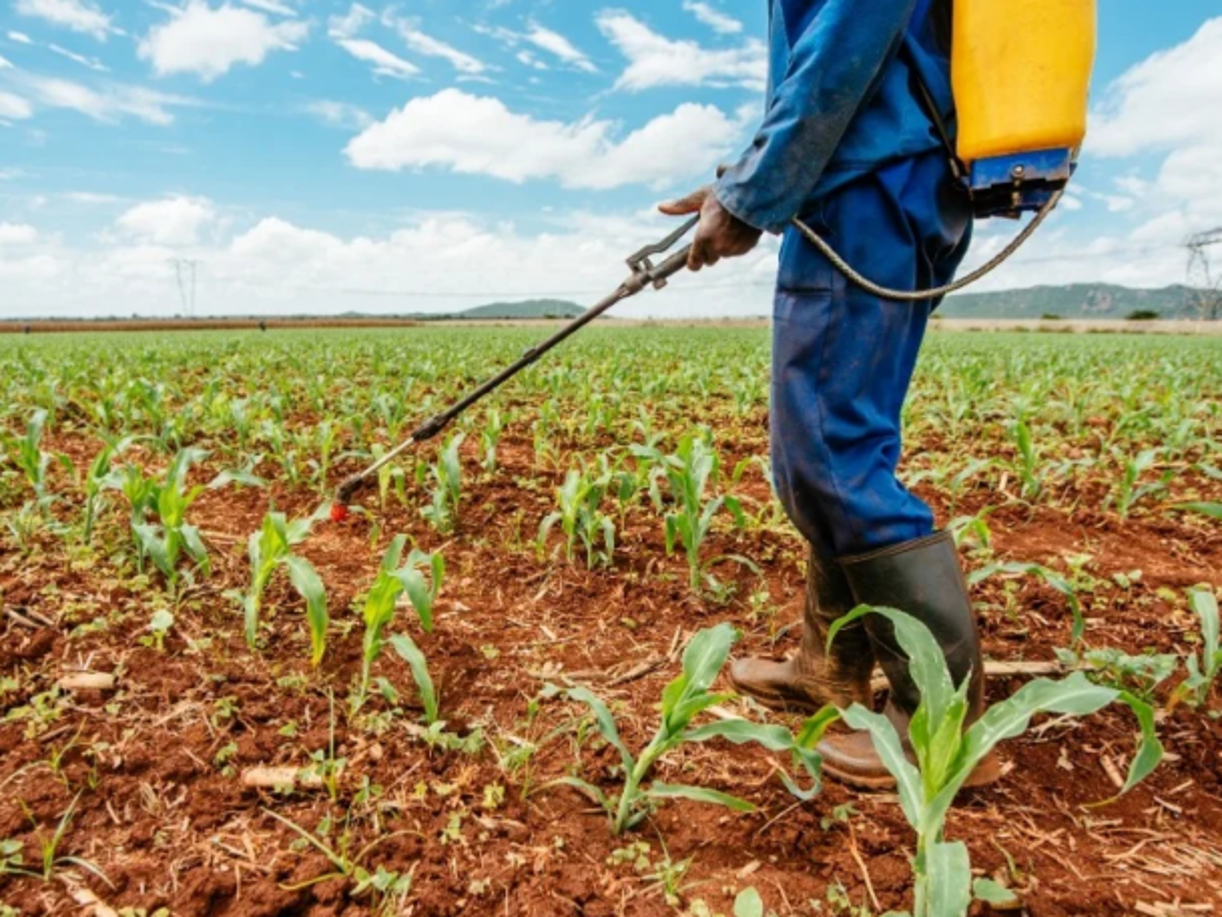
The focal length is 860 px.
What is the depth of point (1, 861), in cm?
107.0
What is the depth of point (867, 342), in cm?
119.3
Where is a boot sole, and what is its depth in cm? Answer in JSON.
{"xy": [889, 781], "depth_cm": 129.2}
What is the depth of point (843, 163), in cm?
118.1
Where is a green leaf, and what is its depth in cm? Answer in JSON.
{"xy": [944, 909], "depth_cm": 89.5}
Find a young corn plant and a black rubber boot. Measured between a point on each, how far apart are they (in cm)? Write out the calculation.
Young corn plant: pixel (954, 767), depth ≈ 101.0 cm
Black rubber boot: pixel (950, 625), depth ≈ 124.5 cm
Gap in the image plane ≈ 16.8 cm
Depth gap = 124.5 − 101.0 = 23.5 cm
Distance = √(gap in the image plane² + depth gap²) = √(16.8² + 23.5²) = 28.9 cm
